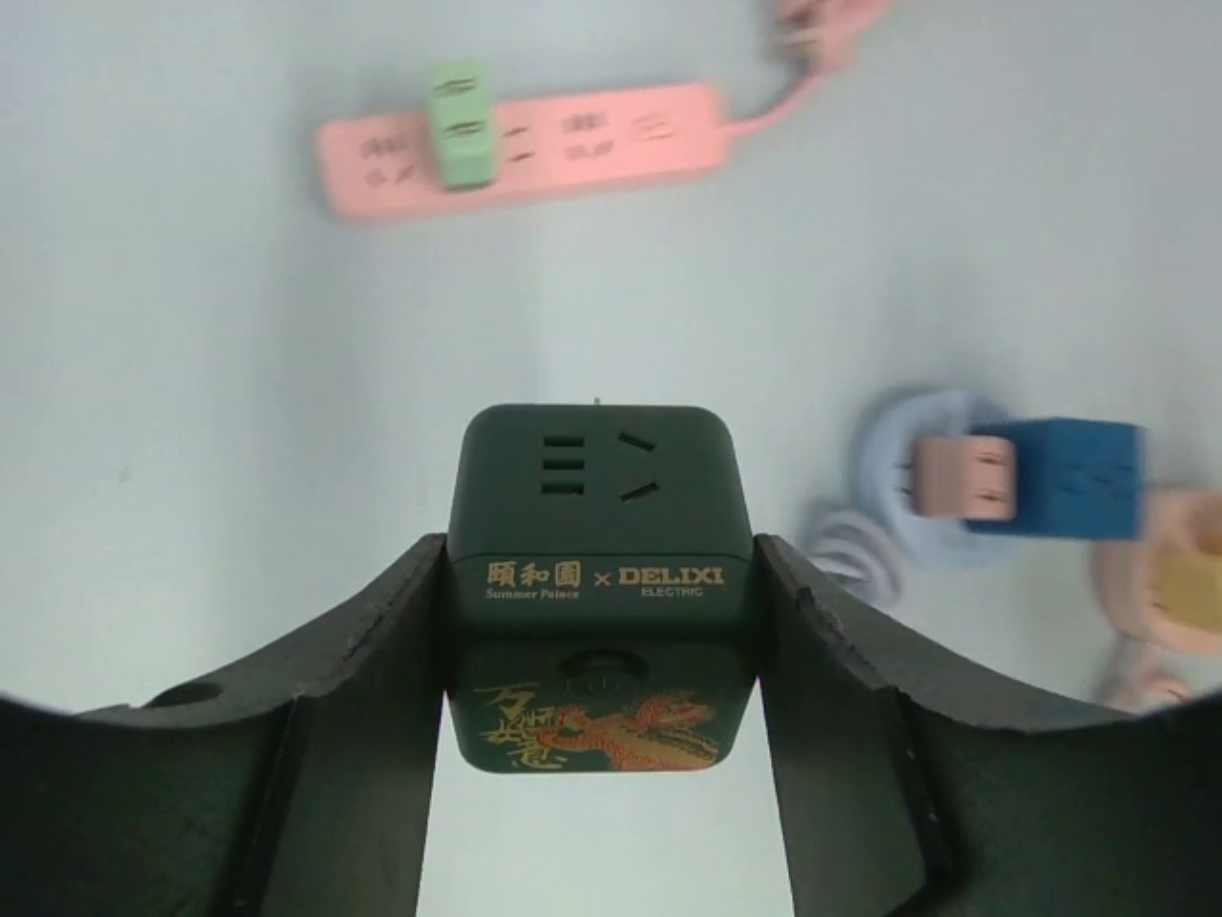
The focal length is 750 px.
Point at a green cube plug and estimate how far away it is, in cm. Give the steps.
Pixel: (464, 134)
Edges: (456, 63), (470, 188)
Size in pixels = √((470 − 456)² + (188 − 63)²) = 126 px
Physical size ≈ 5.2 cm
Depth = focal length × physical size / size in pixels = 750 × 5.2 / 126 = 31.0 cm
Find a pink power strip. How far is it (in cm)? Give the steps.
Pixel: (566, 144)
Edges: (322, 174), (725, 130)
Size in pixels = √((725 − 322)² + (174 − 130)²) = 405 px
Physical size ≈ 19.6 cm
Depth = focal length × physical size / size in pixels = 750 × 19.6 / 405 = 36.3 cm
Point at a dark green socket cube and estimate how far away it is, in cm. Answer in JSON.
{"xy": [604, 610], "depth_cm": 11.7}
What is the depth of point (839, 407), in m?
0.422
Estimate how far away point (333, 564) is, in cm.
36.9
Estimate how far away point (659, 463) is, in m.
0.138
